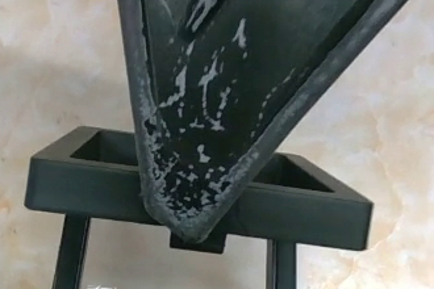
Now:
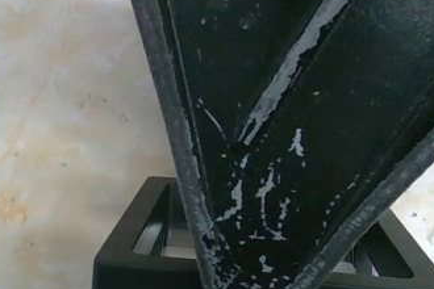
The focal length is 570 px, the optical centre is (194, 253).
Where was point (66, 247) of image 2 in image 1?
[42, 235]
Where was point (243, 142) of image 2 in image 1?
moved
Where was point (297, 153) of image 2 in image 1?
moved
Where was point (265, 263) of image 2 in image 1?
moved
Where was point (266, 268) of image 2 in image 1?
moved
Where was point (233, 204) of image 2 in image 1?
moved
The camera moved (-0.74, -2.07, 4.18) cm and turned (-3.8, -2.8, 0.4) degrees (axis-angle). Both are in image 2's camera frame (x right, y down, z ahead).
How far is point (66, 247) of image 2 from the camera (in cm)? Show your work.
Same point in image 1: (42, 235)
Lens distortion: small
Without the rotation = (42, 235) rotated by (3.8, 2.8, -0.4) degrees = (71, 198)
Parallax in y = 198 − 247 = -49 px
Pixels from centre = 198 − 253 = -55 px
Depth = (focal length × move down − pixels from centre × move ahead) / parallax = (570 × (-2.07) − (-55) × 4.18) / (-49) = (-1179.9 − (-229.9)) / (-49) = -950 / (-49) = 19.4 cm
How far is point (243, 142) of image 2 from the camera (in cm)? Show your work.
Same point in image 1: it moved, so can't triangulate
Depth by eye ≈ 8.7 cm
